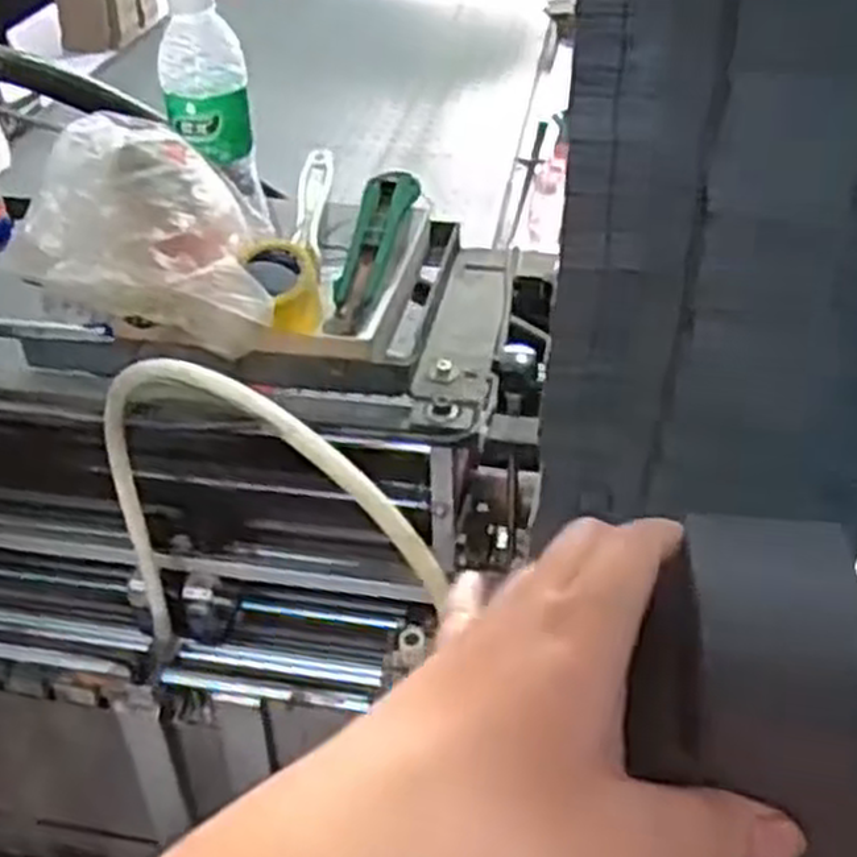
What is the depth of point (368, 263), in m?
0.756
